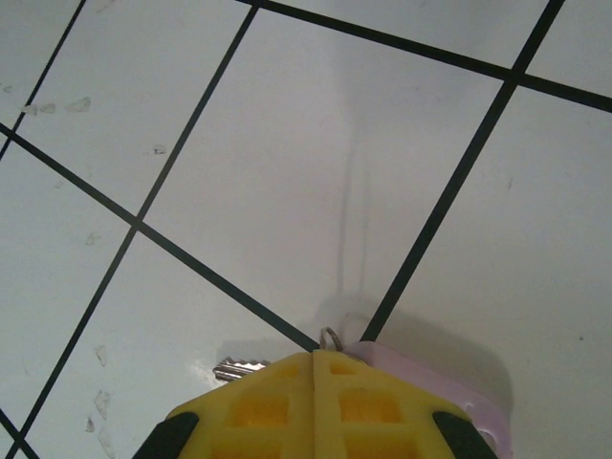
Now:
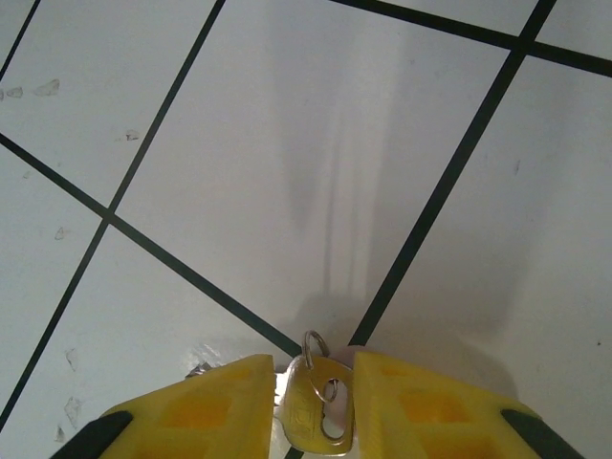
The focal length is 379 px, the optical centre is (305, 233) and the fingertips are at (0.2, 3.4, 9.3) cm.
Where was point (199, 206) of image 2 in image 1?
[222, 214]
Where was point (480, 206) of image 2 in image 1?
[479, 216]
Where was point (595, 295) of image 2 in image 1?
[579, 295]
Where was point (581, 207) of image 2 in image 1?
[568, 219]
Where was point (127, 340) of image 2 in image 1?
[154, 338]
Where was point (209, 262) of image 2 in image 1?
[233, 266]
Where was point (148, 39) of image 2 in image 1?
[175, 62]
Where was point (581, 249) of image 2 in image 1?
[568, 255]
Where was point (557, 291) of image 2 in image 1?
[546, 291]
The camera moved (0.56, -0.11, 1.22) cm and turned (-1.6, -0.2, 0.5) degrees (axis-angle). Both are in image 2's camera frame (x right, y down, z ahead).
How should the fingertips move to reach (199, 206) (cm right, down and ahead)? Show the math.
In image 1: (222, 214)
Lens distortion: small
With the camera's turn undone = (222, 214) rotated by (1.6, 0.2, -0.5) degrees = (223, 204)
Shift in x = 223 − 199 = 24 px
Pixels from centre = 223 − 305 = -82 px
Depth = (focal length × move right − pixels from centre × move ahead) / shift = (379 × 0.56 − (-82) × 1.22) / 24 = (212.24 − (-100.04)) / 24 = 312.28 / 24 = 13.0 cm
Right of the camera = (x − centre x) × depth / focal length = (199 − 305) × 13.0 / 379 = -3.6 cm
Down from the camera = (y − centre y) × depth / focal length = (206 − 233) × 13.0 / 379 = -0.9 cm
Offset = (right, down, depth) − fingertips = (-3.6, -0.9, 13.0) − (0.2, 3.4, 9.3) = (-3.8, -4.3, 3.7) cm
Would the fingertips close on that exact spot? no
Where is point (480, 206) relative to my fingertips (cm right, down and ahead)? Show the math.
In image 1: (479, 216)
Lens distortion: small
With the camera's turn undone = (479, 216) rotated by (1.6, 0.2, -0.5) degrees = (481, 204)
Shift in y = 204 − 206 = -2 px, too small to triangulate
Depth by eye ≈ 9.4 cm
Right of the camera = (x − centre x) × depth / focal length = (480 − 305) × 9.4 / 379 = 4.3 cm
Down from the camera = (y − centre y) × depth / focal length = (206 − 233) × 9.4 / 379 = -0.7 cm
Offset = (right, down, depth) − fingertips = (4.3, -0.7, 9.4) − (0.2, 3.4, 9.3) = (4.1, -4.1, 0.1) cm
Would the fingertips close on that exact spot? no
